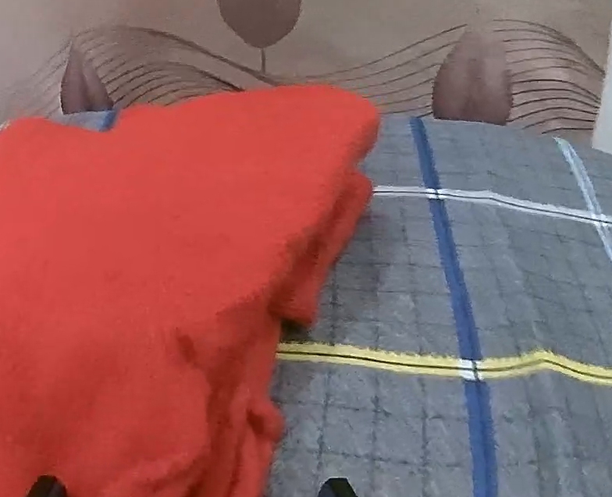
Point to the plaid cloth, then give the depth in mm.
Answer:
(546, 458), 130 mm

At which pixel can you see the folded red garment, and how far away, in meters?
(69, 332), 0.112 meters

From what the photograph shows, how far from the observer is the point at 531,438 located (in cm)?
13.6

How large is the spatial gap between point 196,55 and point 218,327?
24.6 cm

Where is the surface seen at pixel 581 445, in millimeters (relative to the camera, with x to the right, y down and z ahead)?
(97, 57, 133)

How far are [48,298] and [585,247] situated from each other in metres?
0.24

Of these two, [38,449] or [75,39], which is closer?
[38,449]

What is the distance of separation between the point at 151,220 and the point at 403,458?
106 mm

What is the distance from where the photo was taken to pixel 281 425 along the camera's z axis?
136 millimetres

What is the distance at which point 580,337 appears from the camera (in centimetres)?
17.3

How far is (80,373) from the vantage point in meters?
0.11

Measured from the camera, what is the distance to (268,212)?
14.7cm

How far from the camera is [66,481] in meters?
0.09

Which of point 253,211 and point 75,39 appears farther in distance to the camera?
point 75,39

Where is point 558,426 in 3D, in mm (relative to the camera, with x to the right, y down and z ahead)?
(89, 52, 139)

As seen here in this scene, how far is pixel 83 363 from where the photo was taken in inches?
4.21

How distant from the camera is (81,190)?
160 millimetres

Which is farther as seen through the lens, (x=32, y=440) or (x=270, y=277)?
(x=270, y=277)

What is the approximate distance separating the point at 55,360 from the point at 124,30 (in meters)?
0.27
